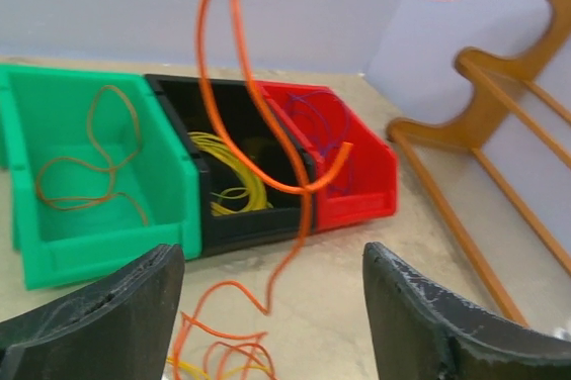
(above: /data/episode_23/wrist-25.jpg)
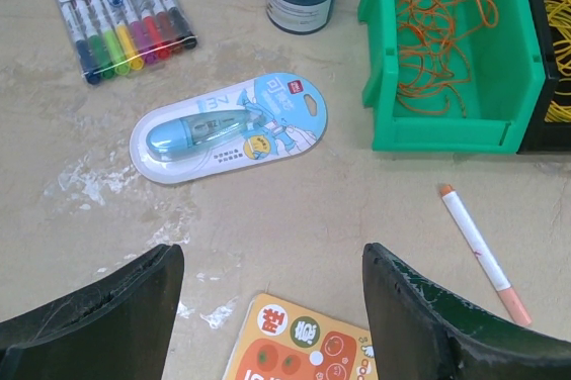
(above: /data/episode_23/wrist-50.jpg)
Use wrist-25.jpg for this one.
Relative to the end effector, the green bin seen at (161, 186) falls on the left.
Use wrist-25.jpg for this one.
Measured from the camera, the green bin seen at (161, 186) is 36 cm away.
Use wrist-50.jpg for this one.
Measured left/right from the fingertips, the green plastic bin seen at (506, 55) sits 18 cm to the right.
